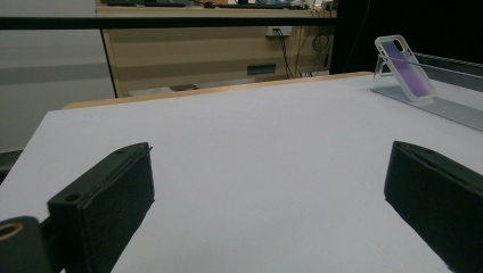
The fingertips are 9.4 cm off the work surface.
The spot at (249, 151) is 0.0 cm above the work surface.
